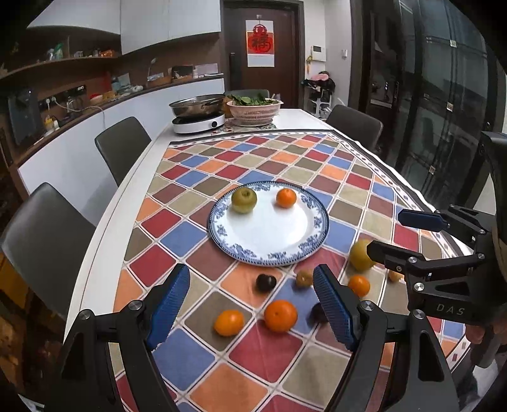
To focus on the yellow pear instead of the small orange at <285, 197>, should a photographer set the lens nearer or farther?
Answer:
nearer
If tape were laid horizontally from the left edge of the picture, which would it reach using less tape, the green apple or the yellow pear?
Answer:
the green apple
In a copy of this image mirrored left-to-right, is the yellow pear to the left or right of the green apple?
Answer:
left
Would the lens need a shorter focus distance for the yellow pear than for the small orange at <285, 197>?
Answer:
yes
